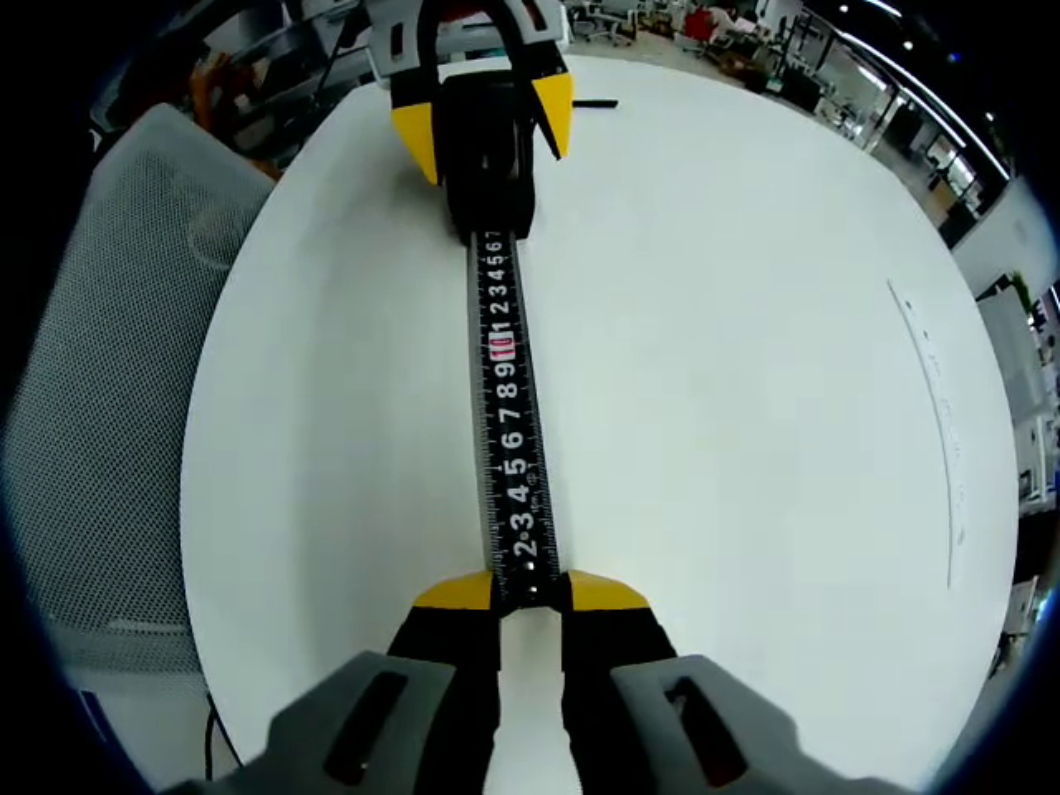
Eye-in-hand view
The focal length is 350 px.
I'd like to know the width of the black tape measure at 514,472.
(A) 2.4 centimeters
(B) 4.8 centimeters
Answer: A
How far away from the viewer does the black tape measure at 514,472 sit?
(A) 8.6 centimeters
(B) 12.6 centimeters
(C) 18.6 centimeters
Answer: B
